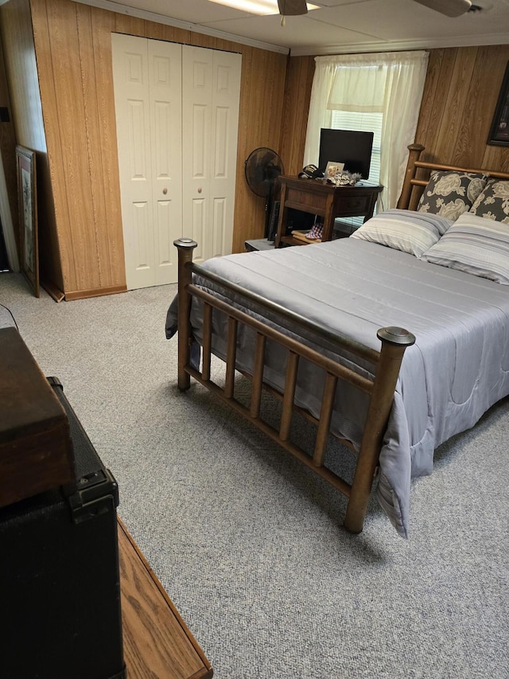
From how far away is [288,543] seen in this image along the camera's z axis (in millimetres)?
1693

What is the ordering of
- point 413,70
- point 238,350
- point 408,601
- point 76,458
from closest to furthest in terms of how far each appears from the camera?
point 76,458 < point 408,601 < point 238,350 < point 413,70

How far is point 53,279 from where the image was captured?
378cm

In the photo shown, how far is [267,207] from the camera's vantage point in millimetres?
4504

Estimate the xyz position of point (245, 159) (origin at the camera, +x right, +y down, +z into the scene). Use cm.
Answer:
(-9, -169, 427)

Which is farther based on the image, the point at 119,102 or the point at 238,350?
the point at 119,102

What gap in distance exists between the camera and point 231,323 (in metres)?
2.07

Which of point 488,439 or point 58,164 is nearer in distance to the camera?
point 488,439

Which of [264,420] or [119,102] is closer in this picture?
[264,420]

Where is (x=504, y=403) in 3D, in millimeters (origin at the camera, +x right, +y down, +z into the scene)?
(1459, 376, 2652)

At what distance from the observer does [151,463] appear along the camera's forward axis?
203cm

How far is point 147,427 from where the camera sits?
2.26 m

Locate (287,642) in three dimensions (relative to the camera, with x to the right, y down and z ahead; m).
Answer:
(0.10, 0.91, 1.37)

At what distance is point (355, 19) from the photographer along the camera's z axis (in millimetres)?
2764

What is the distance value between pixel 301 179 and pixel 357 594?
10.2 ft

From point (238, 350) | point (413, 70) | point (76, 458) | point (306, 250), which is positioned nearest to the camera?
point (76, 458)

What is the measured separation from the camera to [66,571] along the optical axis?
52 centimetres

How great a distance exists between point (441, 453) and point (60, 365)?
2175 millimetres

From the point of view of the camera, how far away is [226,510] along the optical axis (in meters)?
1.81

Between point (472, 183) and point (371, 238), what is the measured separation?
734 millimetres

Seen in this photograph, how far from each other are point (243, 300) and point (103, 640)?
157cm

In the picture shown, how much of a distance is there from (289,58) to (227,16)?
1333 mm

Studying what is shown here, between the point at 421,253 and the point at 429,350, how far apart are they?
1353 millimetres
